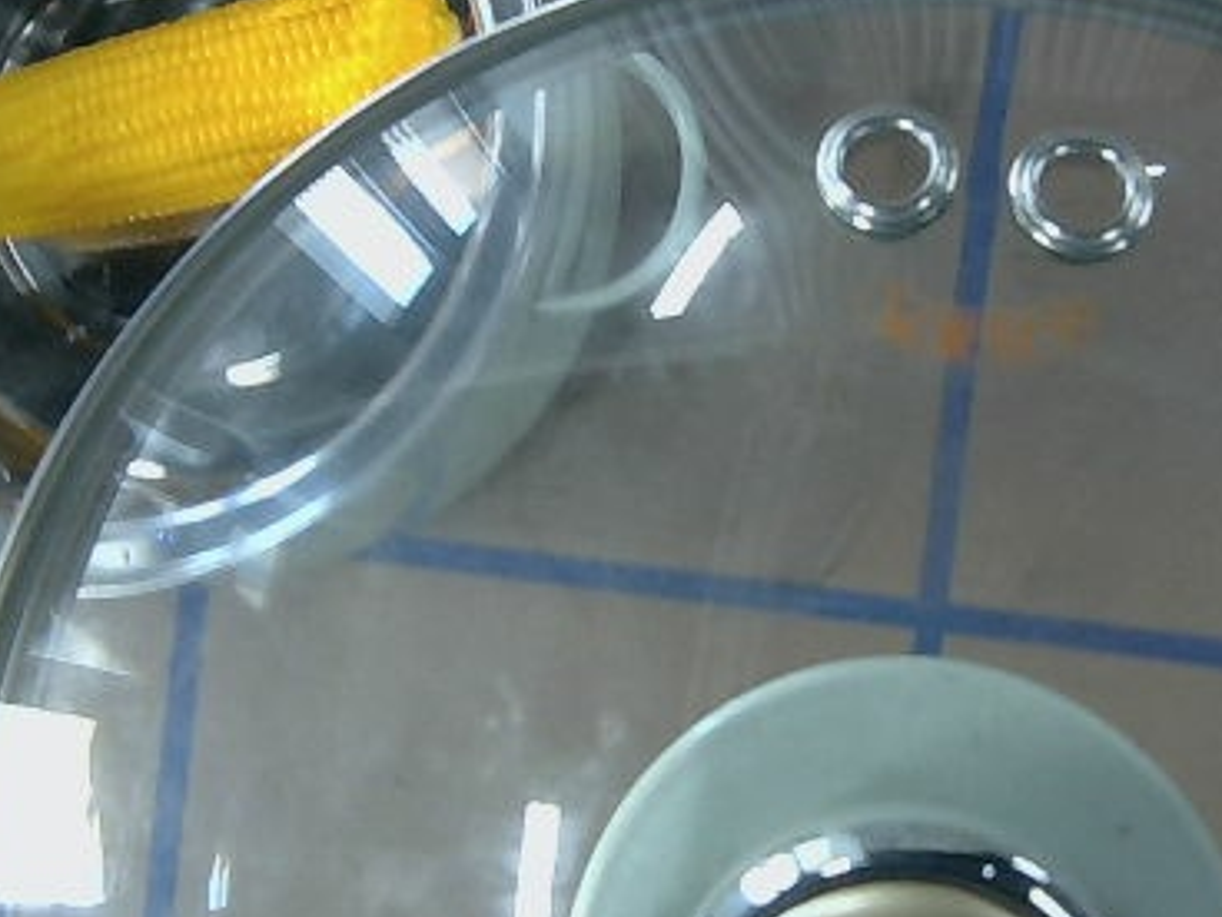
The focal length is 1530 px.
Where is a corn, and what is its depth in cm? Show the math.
Position in the image: (144, 131)
Edge pixels: (121, 39), (174, 218)
Apparent span = sqrt((174 - 121)^2 + (218 - 39)^2) = 187 px
Real span: about 5.0 cm
Depth = focal length * real span / apparent span = 1530 * 5.0 / 187 = 40.9 cm
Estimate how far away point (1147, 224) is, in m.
0.21
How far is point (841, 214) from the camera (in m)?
0.22
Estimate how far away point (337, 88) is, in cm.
41.5
